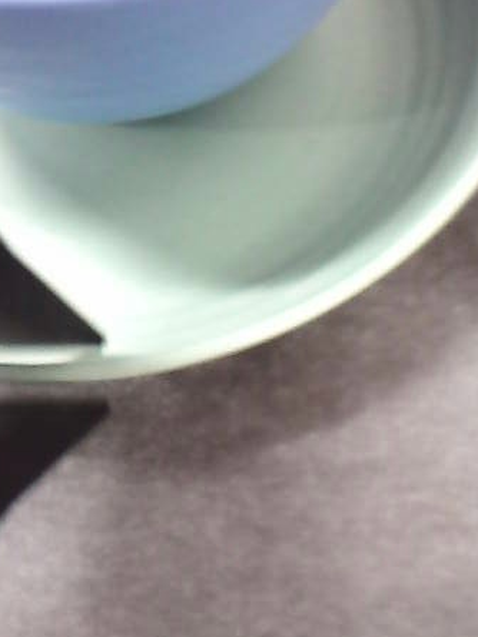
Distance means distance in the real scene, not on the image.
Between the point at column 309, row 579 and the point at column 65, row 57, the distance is 10.9 cm.
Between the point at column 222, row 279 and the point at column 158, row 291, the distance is 1.5 cm.
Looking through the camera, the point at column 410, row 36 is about 17.0 cm away.
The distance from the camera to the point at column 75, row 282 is 14.8 cm.
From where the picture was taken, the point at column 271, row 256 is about 14.9 cm away.
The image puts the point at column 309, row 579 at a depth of 12.6 cm.
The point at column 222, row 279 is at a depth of 14.7 cm.
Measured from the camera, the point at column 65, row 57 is 12.1 cm away.
